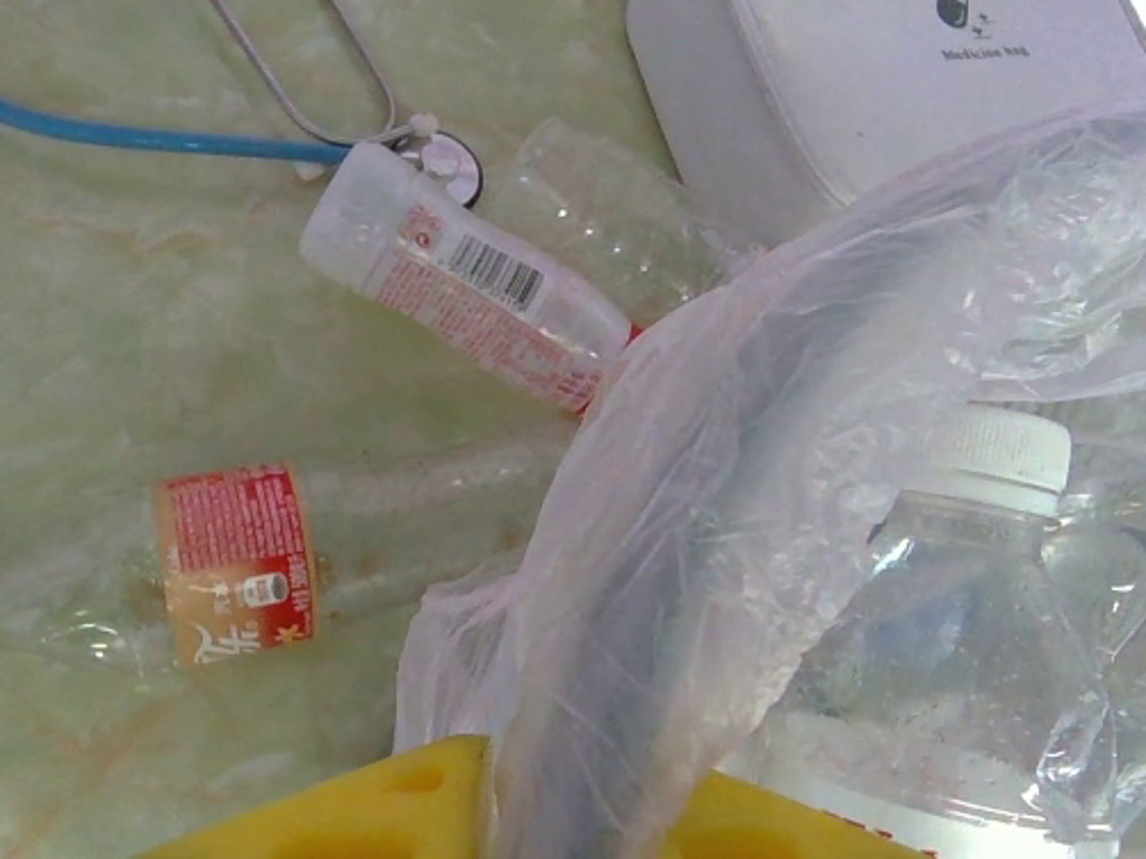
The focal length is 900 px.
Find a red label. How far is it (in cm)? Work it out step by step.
Position in the image: (233, 534)
Endpoints: (223, 473), (249, 651)
Size in the image = √((249 - 223)² + (651 - 473)²) = 180 px
Physical size ≈ 5.9 cm
Distance from the camera = focal length · physical size / size in the image = 900 · 5.9 / 180 = 29.5 cm
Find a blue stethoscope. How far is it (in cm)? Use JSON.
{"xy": [440, 153], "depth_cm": 41.5}
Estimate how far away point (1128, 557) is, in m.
0.18
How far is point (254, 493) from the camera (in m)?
0.29
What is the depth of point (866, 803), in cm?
15.8
